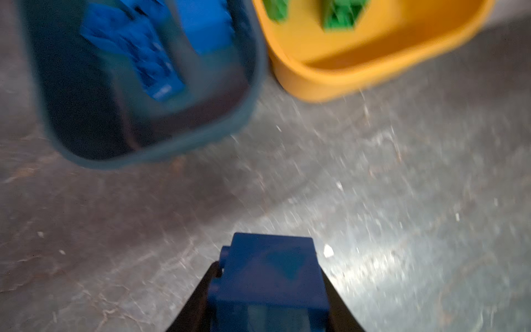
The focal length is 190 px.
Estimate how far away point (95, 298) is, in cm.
18.4
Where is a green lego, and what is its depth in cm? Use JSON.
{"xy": [341, 12], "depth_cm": 17.6}
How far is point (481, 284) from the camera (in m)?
0.172
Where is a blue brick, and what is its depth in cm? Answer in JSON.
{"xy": [268, 294], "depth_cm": 6.6}
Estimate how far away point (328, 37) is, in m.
0.192
